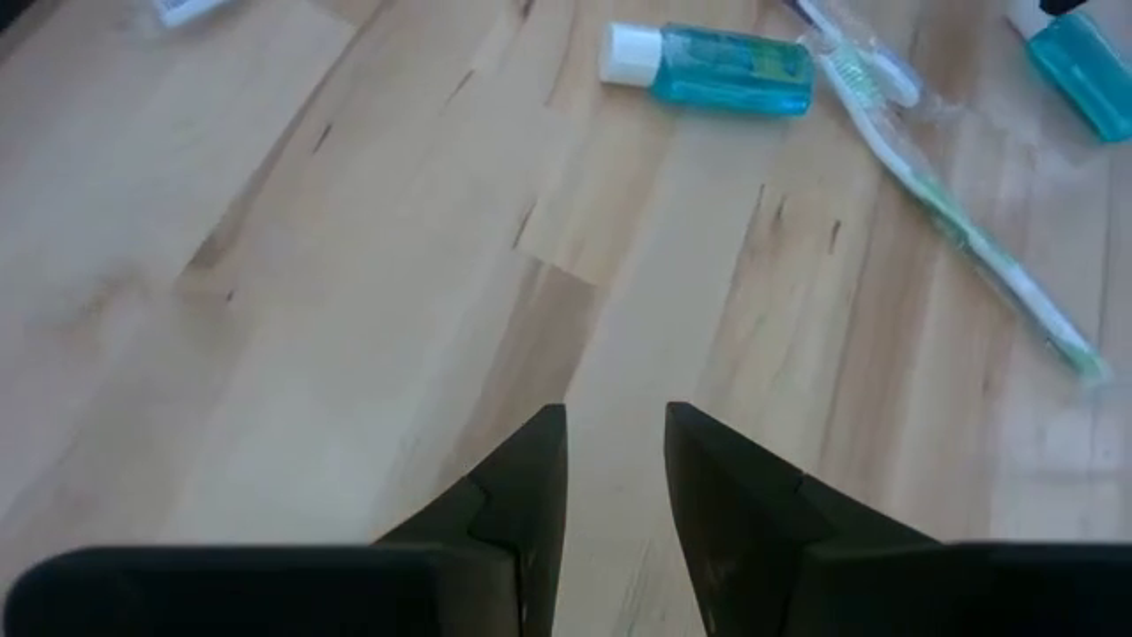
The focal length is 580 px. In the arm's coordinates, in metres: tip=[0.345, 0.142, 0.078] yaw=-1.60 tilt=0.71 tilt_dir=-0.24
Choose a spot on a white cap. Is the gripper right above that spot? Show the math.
White cap: at (634, 41)
Where the gripper would land: (553, 467)
Offset right in the image ≈ 0.026 m
Offset up in the image ≈ 0.164 m
Image right, in the arm's axes = (cos(yaw), sin(yaw)) = (cos(-1.60), sin(-1.60)) = (-0.029, -1.000)
Image up, in the arm's axes = (-sin(yaw), cos(yaw)) = (1.000, -0.029)
Move = offset right × image right + offset up × image up = 0.026 × (-0.029, -1.000) + 0.164 × (1.000, -0.029) = (0.163, -0.031) m
New position = tip + move = (0.345, 0.142) + (0.163, -0.031) = (0.508, 0.111) m
Distance to move = √(0.163² + (-0.031)²) = 0.166 m
Lined up (within 0.02 m)? 0.166 ≥ 0.02, so no
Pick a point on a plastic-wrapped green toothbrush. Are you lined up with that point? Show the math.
Plastic-wrapped green toothbrush: at (842, 64)
Where the gripper would land: (553, 467)
Offset right in the image ≈ 0.130 m
Offset up in the image ≈ 0.181 m
Image right, in the arm's axes = (cos(yaw), sin(yaw)) = (cos(-1.60), sin(-1.60)) = (-0.029, -1.000)
Image up, in the arm's axes = (-sin(yaw), cos(yaw)) = (1.000, -0.029)
Move = offset right × image right + offset up × image up = 0.130 × (-0.029, -1.000) + 0.181 × (1.000, -0.029) = (0.177, -0.135) m
New position = tip + move = (0.345, 0.142) + (0.177, -0.135) = (0.522, 0.007) m
Distance to move = √(0.177² + (-0.135)²) = 0.223 m
Lined up (within 0.02 m)? 0.223 ≥ 0.02, so no
